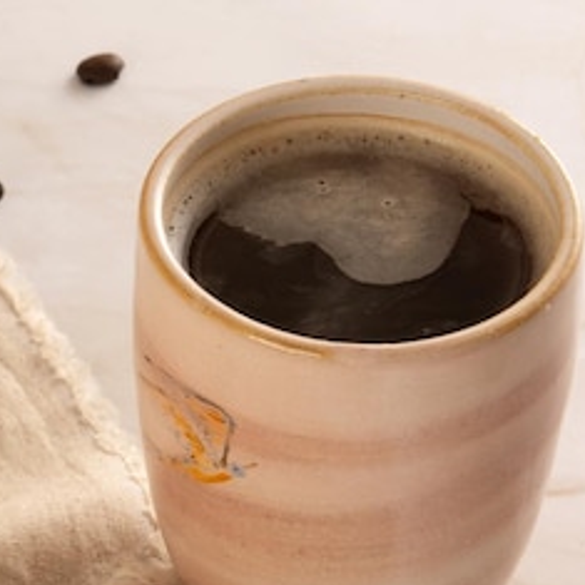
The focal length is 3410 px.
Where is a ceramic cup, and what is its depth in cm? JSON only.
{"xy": [329, 411], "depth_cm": 60.3}
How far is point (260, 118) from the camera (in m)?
0.646
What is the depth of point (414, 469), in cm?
60.9
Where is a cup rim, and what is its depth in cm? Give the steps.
Position in the image: (392, 90)
Opposite edges: (143, 190), (581, 230)
Apparent size = √((581 - 143)² + (230 - 190)²) = 440 px
Real size ≈ 8.0 cm
Depth = focal length · real size / apparent size = 3410 · 8.0 / 440 = 62.0 cm
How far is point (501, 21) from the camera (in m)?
0.830
